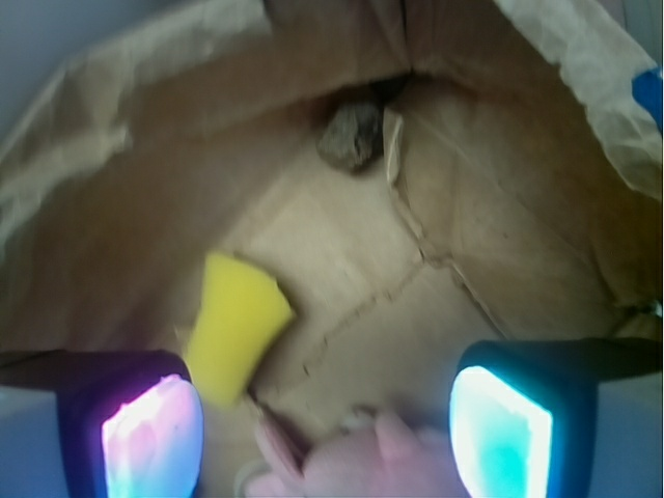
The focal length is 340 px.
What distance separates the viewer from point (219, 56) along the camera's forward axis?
0.104 metres

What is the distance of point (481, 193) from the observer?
0.164m

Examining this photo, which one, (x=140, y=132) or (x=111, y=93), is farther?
(x=140, y=132)

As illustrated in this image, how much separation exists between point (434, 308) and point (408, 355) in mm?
25

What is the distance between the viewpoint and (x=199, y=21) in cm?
9.4

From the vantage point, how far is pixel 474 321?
15.4 centimetres

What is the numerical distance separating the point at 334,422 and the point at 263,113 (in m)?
0.144

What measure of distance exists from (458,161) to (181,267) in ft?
0.481

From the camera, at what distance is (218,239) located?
0.173 meters

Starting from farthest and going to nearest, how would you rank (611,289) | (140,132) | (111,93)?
(611,289) > (140,132) > (111,93)

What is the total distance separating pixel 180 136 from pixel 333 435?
145 millimetres

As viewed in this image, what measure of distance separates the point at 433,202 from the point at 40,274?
6.25 inches

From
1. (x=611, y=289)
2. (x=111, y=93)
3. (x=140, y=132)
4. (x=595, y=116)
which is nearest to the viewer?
(x=595, y=116)

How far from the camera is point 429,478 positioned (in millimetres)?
116

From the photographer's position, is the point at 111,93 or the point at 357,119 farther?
the point at 357,119

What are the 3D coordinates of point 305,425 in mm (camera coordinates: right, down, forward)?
(-5, 79, 156)

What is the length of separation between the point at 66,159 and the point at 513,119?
0.576 ft

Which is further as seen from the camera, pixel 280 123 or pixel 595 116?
pixel 280 123

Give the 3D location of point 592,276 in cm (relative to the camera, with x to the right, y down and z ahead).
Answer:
(12.9, 1.1, 15.0)

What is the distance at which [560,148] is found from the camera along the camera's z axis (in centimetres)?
14.6

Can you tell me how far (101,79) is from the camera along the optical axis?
0.093 metres

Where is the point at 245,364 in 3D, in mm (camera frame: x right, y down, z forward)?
(-27, 43, 133)

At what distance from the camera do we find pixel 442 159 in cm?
16.5
